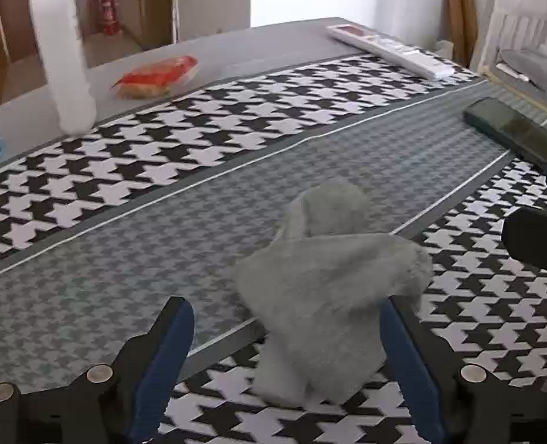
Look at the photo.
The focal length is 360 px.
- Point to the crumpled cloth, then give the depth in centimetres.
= (330,286), 15.8 cm
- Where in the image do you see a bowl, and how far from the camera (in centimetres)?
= No bowl in this image
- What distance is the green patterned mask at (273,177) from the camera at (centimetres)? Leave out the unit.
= No green patterned mask in view
